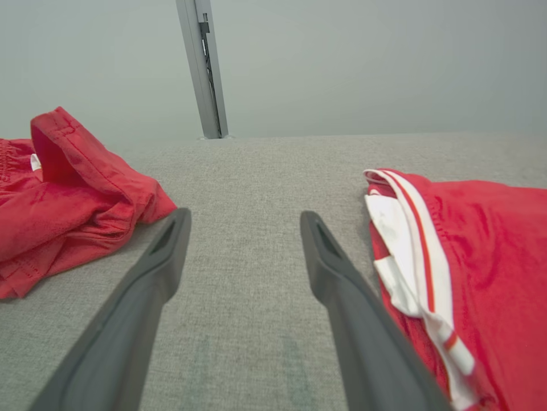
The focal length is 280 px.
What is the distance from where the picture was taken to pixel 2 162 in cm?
23.1

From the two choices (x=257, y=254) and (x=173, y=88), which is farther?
(x=173, y=88)

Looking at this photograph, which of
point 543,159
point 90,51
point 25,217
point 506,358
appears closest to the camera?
point 506,358

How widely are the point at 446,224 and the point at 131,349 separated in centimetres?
18.4

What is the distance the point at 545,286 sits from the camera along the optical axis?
14.9cm

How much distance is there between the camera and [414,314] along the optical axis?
149mm

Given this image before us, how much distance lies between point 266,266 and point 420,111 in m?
0.586

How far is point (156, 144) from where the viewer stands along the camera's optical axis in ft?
1.303

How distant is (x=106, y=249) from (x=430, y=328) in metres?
0.210

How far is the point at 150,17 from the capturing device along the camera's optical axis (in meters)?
0.535

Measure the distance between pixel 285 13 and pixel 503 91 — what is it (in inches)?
18.20

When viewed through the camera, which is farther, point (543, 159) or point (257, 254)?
point (543, 159)

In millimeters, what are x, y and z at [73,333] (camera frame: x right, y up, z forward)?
(-121, -78, 157)

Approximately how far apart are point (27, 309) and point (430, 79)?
2.336 feet

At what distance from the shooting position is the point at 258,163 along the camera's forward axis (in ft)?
1.023

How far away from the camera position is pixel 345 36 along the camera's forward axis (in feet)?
1.794

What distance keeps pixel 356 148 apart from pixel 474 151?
0.414 ft

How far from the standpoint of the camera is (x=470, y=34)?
1.739 ft

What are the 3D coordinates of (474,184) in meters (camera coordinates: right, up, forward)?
(0.149, 0.016, 0.219)

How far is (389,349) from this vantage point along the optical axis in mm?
61

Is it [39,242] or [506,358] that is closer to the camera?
[506,358]

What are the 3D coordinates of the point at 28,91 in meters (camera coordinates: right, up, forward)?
(-0.615, 0.287, 0.629)

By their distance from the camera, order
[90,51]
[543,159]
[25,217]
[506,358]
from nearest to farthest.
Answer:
[506,358] < [25,217] < [543,159] < [90,51]
